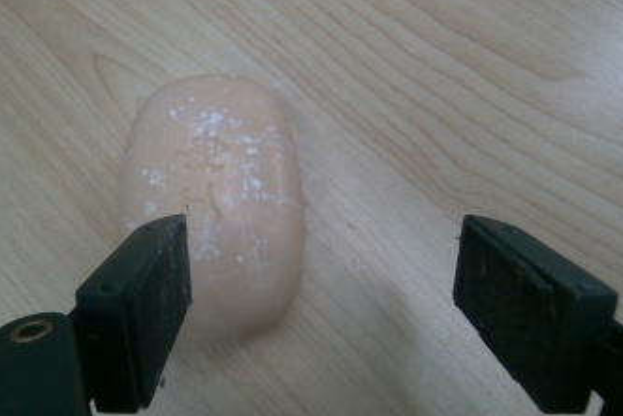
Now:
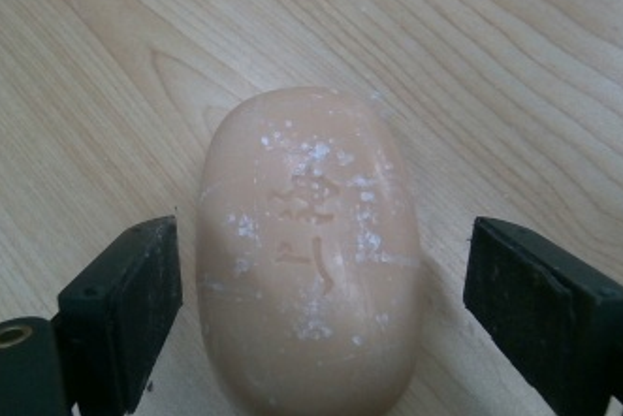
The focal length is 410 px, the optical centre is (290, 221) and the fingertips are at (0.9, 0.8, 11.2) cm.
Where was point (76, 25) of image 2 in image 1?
[28, 36]
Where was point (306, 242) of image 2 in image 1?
[202, 186]
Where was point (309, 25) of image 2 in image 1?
[225, 30]
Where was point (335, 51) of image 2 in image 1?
[247, 50]
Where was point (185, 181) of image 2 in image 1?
[118, 157]
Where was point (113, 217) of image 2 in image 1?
[58, 189]
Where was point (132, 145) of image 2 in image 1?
[75, 131]
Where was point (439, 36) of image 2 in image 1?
[331, 35]
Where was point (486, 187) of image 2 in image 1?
[367, 151]
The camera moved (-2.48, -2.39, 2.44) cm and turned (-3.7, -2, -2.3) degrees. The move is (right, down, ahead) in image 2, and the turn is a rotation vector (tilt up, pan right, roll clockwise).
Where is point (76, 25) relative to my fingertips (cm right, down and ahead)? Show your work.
Match in image 1: (28, 36)
Lens distortion: small
With the camera's turn undone = (28, 36) rotated by (3.7, 2, 2.3) degrees = (48, -3)
Shift in x = 48 - 76 = -28 px
Pixels from centre = 48 - 290 = -242 px
Depth = (focal length * move right - pixels from centre * move ahead) / shift = (410 * (-2.48) - (-242) * 2.44) / (-28) = (-1016.8 - (-590.48)) / (-28) = -426.32 / (-28) = 15.2 cm
Right of the camera = (x - centre x) * depth / focal length = (76 - 290) * 15.2 / 410 = -7.9 cm
Down from the camera = (y - centre y) * depth / focal length = (25 - 221) * 15.2 / 410 = -7.3 cm
From the fingertips = (right, down, depth) - fingertips = (-7.9, -7.3, 15.2) - (0.9, 0.8, 11.2) = (-8.8, -8.1, 4.0) cm
Is that point where the fingertips would close? no
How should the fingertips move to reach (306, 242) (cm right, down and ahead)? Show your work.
Match in image 1: (202, 186)
Lens distortion: small
With the camera's turn undone = (202, 186) rotated by (3.7, 2, 2.3) degrees = (218, 156)
Shift in x = 218 - 306 = -88 px
Pixels from centre = 218 - 290 = -72 px
Depth = (focal length * move right - pixels from centre * move ahead) / shift = (410 * (-2.48) - (-72) * 2.44) / (-88) = (-1016.8 - (-175.68)) / (-88) = -841.12 / (-88) = 9.6 cm
Right of the camera = (x - centre x) * depth / focal length = (306 - 290) * 9.6 / 410 = 0.4 cm
Down from the camera = (y - centre y) * depth / focal length = (242 - 221) * 9.6 / 410 = 0.5 cm
From the fingertips = (right, down, depth) - fingertips = (0.4, 0.5, 9.6) - (0.9, 0.8, 11.2) = (-0.5, -0.3, -1.6) cm
Is that point where the fingertips would close? yes
